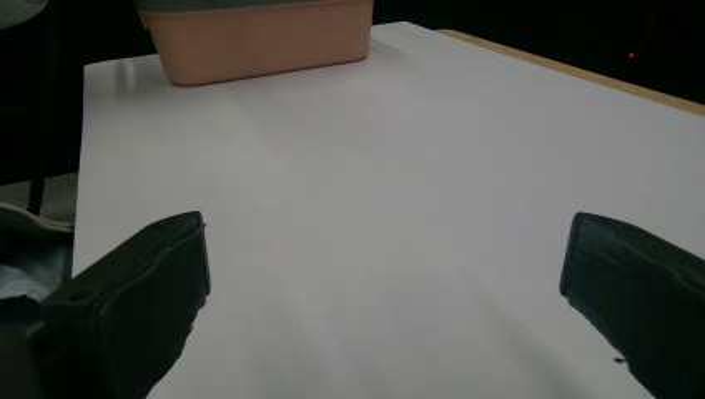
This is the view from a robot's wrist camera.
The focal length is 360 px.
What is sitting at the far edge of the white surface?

A pinkish-orange container is on the white surface, near its far edge.

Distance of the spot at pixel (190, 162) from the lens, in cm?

26.4 centimetres

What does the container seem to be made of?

Probably plastic

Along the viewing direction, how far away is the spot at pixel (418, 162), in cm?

25.8 centimetres

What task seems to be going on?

Unclear; the open gripper holds nothing

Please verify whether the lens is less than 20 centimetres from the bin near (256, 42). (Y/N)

N

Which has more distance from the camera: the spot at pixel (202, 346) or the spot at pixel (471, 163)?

the spot at pixel (471, 163)

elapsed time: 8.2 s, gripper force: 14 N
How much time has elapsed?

The elapsed time is 8.2 s.

